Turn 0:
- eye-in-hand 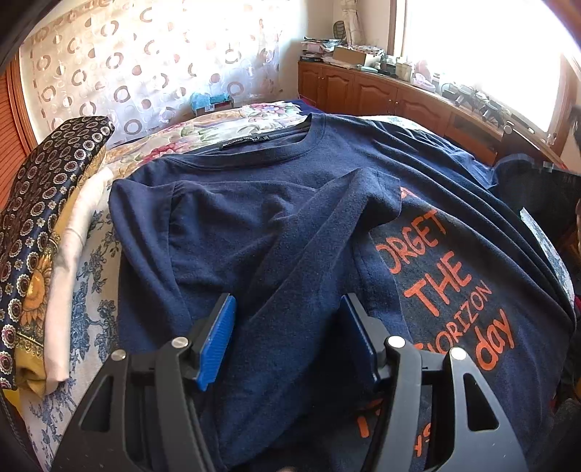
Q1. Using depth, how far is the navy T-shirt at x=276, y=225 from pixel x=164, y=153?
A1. 94.6 cm

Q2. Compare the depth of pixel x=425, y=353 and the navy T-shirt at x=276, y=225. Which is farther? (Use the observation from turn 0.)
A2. the navy T-shirt at x=276, y=225

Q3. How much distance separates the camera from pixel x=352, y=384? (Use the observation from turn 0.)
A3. 9.1 cm

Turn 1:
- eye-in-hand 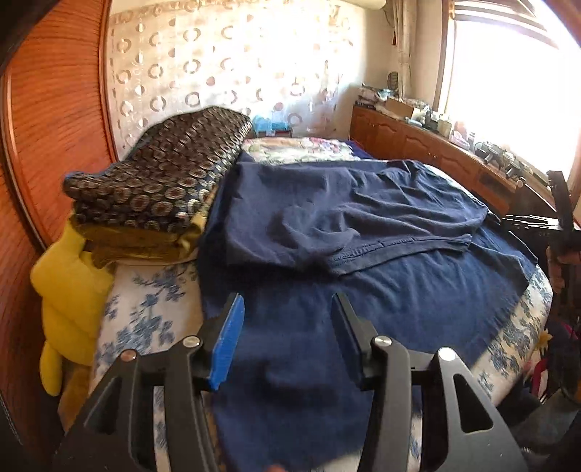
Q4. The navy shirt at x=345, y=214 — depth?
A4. 24.8 cm

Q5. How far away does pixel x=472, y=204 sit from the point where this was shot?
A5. 32.2 cm

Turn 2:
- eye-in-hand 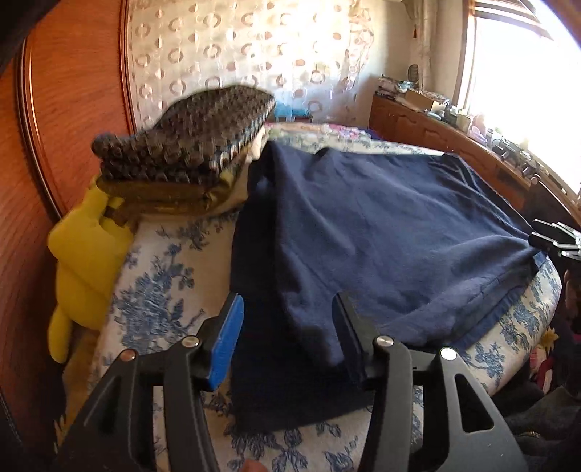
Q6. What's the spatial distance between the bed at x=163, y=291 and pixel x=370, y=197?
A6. 21.8 cm

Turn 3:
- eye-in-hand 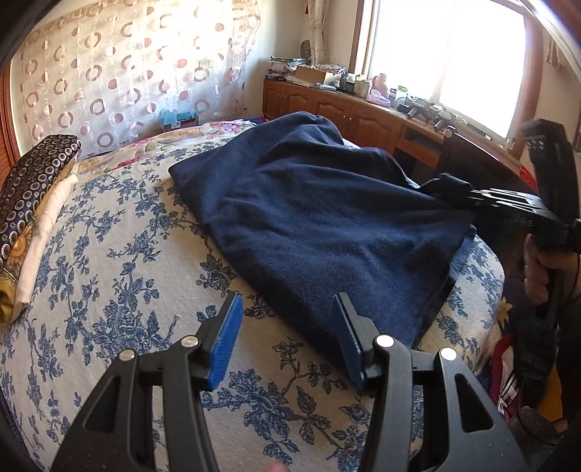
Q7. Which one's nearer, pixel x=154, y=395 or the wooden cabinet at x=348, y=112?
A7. pixel x=154, y=395

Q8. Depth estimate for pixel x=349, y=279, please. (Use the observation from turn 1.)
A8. 19.5 cm

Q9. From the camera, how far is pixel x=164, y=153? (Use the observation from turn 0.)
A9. 82.0 cm

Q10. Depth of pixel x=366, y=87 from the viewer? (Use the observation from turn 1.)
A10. 170.9 cm

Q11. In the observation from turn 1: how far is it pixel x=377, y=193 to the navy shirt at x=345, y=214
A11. 10.1 cm

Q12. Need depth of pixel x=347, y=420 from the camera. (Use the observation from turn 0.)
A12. 8.1 cm

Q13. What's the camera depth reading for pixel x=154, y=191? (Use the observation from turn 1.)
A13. 15.9 cm

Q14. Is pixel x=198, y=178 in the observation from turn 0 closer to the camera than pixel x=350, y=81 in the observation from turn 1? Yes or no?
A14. yes

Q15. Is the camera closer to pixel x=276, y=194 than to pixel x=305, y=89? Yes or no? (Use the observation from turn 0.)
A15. yes

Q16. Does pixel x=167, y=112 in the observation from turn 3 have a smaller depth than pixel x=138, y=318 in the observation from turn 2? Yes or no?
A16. no

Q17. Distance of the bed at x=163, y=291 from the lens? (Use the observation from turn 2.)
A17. 15.3 cm

